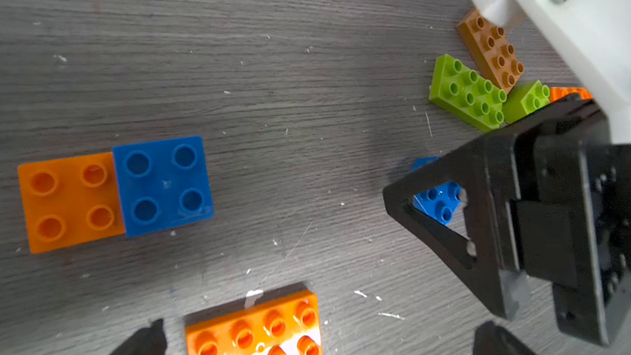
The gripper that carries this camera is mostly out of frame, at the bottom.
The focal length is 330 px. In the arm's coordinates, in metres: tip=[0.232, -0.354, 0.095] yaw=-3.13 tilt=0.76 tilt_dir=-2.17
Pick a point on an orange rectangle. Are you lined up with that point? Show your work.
Orange rectangle: at (254, 350)
Going straight down, the gripper lands at: (233, 288)
Error right in the picture ≈ 0.008 m
Error up in the picture ≈ -0.025 m
Picture right, in the arm's axes = (cos(yaw), sin(yaw)) = (cos(-3.13), sin(-3.13)) = (-1.000, -0.012)
Picture up, in the arm's axes = (-sin(yaw), cos(yaw)) = (0.012, -1.000)
Move = error right × picture right + error up × picture up = 0.008 × (-1.000, -0.012) + (-0.025) × (0.012, -1.000) = (-0.008, 0.025) m
New position = tip + move = (0.232, -0.354) + (-0.008, 0.025) = (0.224, -0.329) m
Length of the move = √((-0.008)² + 0.025²) = 0.026 m
Lined up (within 0.02 m)? 0.026 ≥ 0.02, so no
